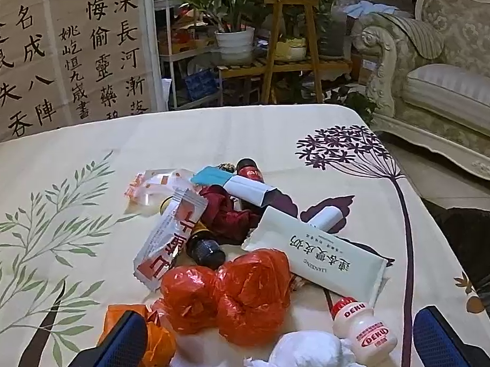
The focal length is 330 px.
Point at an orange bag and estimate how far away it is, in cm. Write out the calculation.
Location: (252, 282)
Opposite edges: (253, 251), (255, 346)
Apparent size = sqrt((255 - 253)**2 + (346 - 251)**2) = 95 px
Physical size ~ 5.0 cm
Depth = focal length * physical size / apparent size = 330 * 5.0 / 95 = 17.4 cm
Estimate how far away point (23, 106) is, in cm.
68.9
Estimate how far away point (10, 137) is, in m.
0.696
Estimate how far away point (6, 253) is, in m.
0.224
